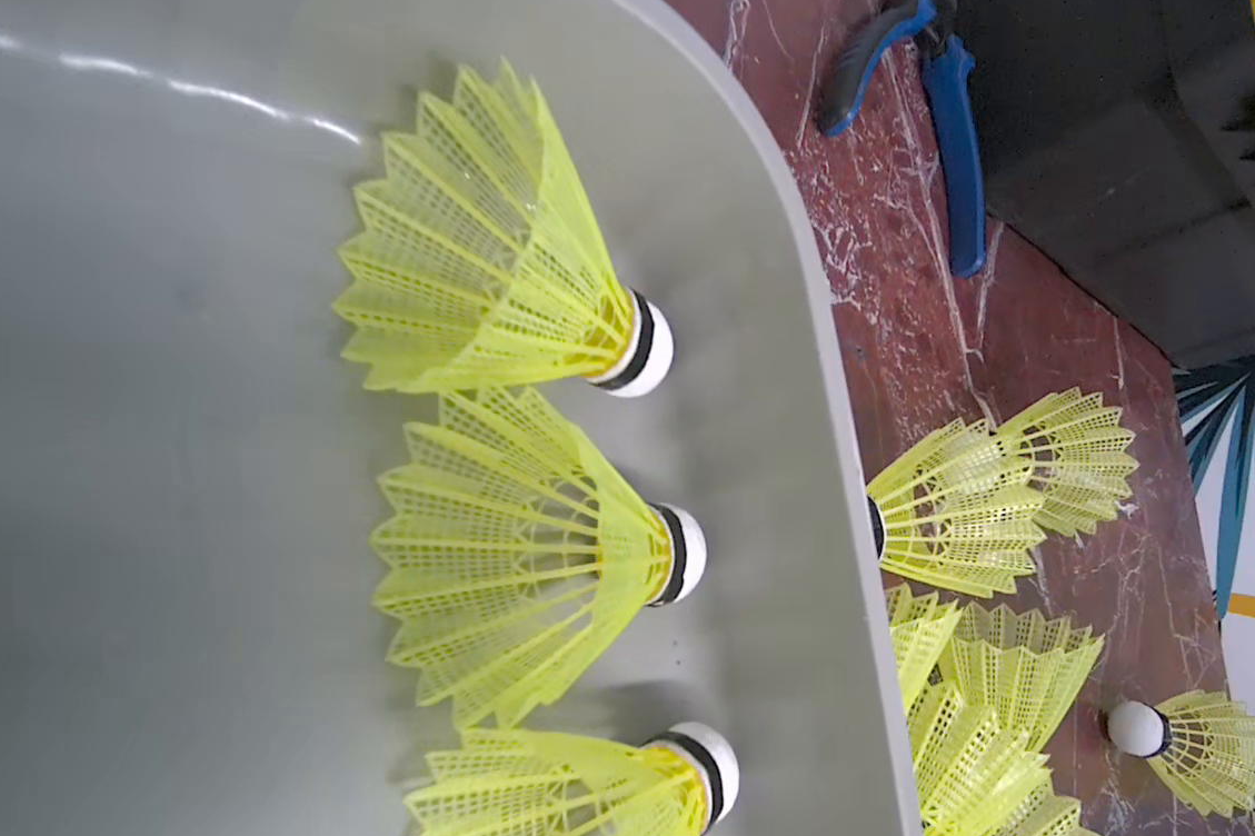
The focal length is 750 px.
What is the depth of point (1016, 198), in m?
0.388
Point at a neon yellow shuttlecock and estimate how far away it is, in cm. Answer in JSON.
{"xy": [486, 296], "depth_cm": 15.3}
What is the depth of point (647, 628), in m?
0.208
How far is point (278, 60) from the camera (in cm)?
15.4
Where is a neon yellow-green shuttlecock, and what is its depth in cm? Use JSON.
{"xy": [953, 499], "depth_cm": 25.8}
